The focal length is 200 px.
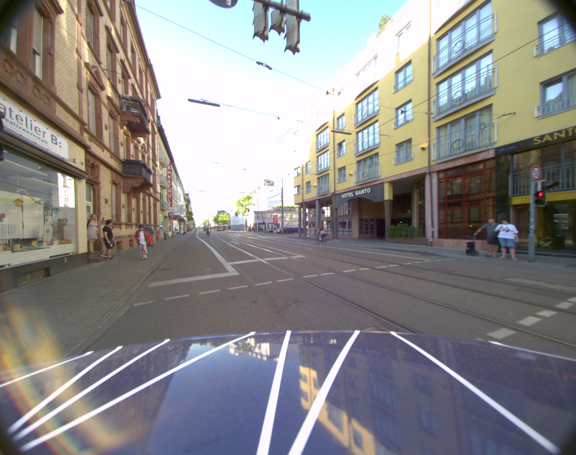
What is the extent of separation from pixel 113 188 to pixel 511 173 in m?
20.8

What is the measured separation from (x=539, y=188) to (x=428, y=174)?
5.97m

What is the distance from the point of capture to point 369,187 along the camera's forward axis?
17.8m

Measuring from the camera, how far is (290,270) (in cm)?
752

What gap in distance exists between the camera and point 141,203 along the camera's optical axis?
16440 mm

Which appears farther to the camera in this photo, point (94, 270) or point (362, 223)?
point (362, 223)

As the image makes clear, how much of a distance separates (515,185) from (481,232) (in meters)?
2.90

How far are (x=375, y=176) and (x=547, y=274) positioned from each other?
12055mm

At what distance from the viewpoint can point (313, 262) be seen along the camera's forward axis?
9.01 meters

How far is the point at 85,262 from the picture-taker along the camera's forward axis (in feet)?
25.4

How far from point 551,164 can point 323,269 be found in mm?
11195

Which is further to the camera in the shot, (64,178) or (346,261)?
(346,261)

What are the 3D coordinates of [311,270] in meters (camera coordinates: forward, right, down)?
(7.49, 0.81, 1.52)

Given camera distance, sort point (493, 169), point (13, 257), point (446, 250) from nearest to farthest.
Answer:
point (13, 257)
point (493, 169)
point (446, 250)

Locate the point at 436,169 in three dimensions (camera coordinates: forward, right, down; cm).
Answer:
(1271, 927, -377)

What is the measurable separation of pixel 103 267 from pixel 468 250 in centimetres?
1617

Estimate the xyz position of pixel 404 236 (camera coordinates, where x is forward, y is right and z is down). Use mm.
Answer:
(14914, 8485, 493)

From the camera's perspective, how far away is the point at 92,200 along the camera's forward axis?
8.98m

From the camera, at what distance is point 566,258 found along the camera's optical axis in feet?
27.5

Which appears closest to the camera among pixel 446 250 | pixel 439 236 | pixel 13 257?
pixel 13 257

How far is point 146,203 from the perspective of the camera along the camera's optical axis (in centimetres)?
1812

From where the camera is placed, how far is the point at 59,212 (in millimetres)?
6906

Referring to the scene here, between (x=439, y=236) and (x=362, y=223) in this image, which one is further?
(x=362, y=223)
